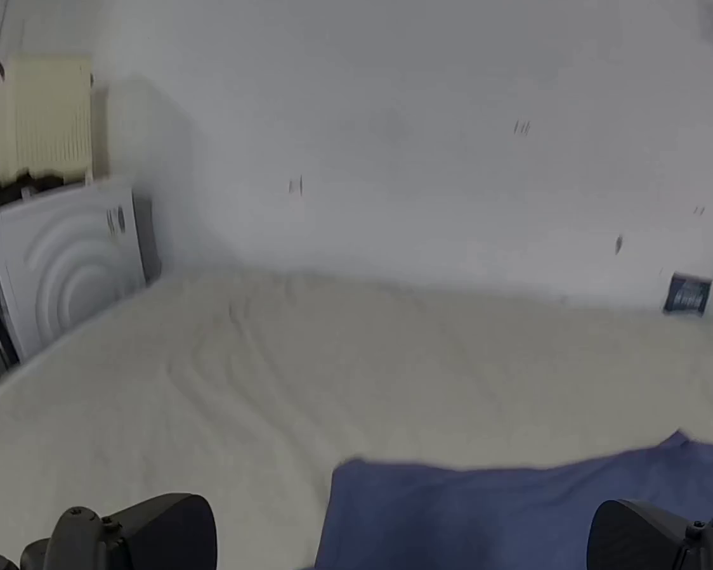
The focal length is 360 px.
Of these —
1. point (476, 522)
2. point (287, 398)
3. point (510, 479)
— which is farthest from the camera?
point (287, 398)

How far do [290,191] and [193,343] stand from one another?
1.964 ft

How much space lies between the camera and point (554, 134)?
0.840 m

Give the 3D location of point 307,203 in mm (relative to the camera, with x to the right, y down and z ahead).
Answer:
(-152, -252, 1099)

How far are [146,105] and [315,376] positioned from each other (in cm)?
125.6

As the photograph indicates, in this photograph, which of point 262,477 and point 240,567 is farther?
point 262,477

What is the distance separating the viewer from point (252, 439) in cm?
43.5

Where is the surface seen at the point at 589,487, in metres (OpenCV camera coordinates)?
(0.272, 0.238, 0.319)

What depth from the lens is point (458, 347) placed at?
0.665 metres

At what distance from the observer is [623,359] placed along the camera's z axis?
59.4 centimetres

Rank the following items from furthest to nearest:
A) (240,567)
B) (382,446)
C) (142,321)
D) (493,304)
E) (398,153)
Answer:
(398,153) → (493,304) → (142,321) → (382,446) → (240,567)

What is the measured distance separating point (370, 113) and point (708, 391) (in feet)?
3.512

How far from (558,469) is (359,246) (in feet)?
2.785

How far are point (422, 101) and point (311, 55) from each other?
1.191ft

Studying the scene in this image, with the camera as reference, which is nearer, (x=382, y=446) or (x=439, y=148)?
(x=382, y=446)

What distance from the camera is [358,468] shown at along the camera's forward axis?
1.263ft

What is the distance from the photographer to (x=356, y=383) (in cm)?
55.7

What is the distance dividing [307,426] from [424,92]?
0.883m

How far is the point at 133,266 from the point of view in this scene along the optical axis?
3.796ft

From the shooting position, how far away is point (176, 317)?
2.581 ft

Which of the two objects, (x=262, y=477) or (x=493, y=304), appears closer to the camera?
(x=262, y=477)

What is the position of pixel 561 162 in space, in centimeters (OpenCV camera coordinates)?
(55.0, -35.5, 85.9)

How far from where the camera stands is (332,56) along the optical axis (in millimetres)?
932
